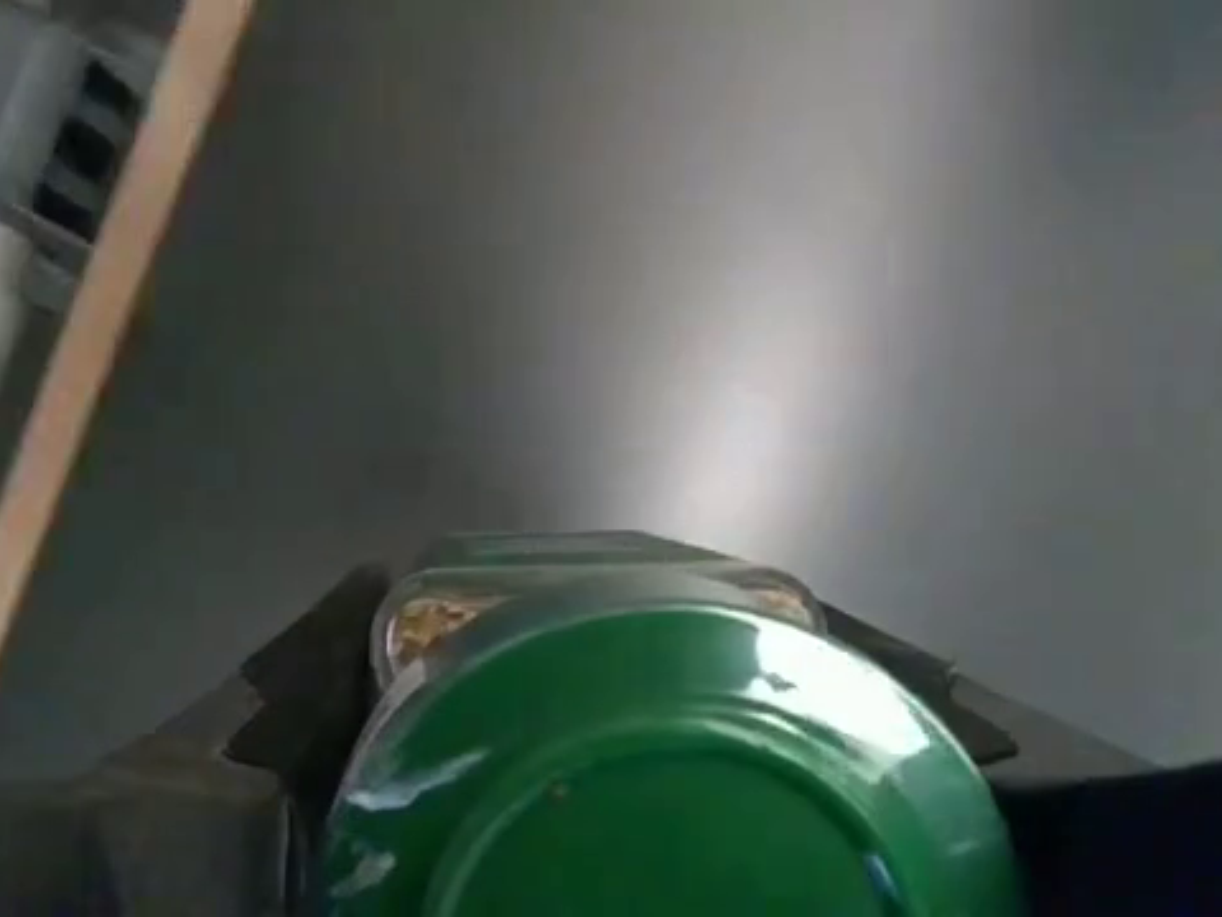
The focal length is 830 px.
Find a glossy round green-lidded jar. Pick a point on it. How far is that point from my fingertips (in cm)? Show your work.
Where the fingertips would meet: pixel (572, 603), depth ~ 10.9 cm
Glossy round green-lidded jar: pixel (637, 755), depth ~ 6.1 cm
Ahead = object depth - fingertip depth = 6.1 - 10.9 = -4.8 cm
Right of the fingertips ~ 0.0 cm
Down from the fingertips ~ 0.3 cm
Straight-line distance = sqrt(ahead**2 + right**2 + down**2) = sqrt((-4.8)**2 + 0.0**2 + 0.3**2) = 4.8 cm
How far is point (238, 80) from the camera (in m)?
0.229
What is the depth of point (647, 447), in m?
0.235
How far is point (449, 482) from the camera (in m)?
0.234
